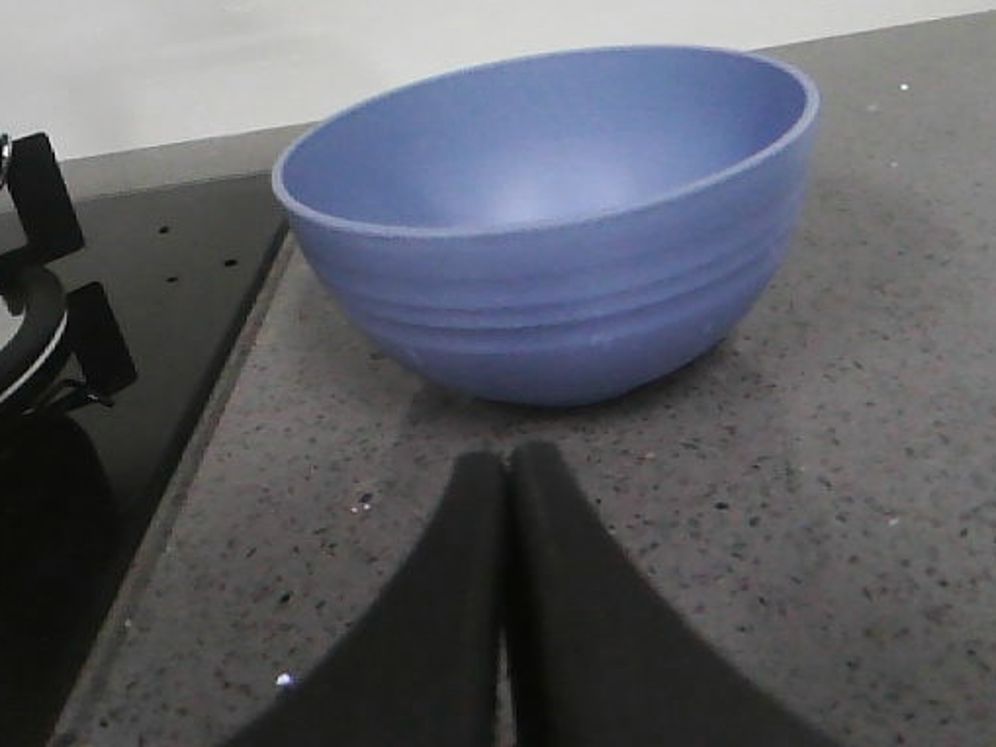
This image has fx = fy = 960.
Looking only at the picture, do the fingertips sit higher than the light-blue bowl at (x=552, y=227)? no
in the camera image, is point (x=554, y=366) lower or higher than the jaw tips higher
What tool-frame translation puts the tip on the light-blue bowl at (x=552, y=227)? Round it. 0 inches right; 0 inches up; 4 inches forward
